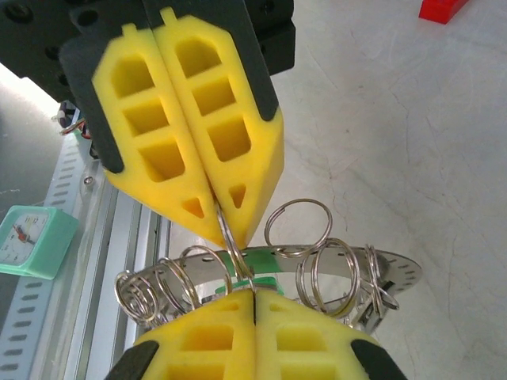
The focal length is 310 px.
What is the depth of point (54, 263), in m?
0.278
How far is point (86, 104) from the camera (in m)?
0.082
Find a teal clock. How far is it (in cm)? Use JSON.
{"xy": [36, 233], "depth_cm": 27.9}
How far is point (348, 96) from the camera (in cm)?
31.8
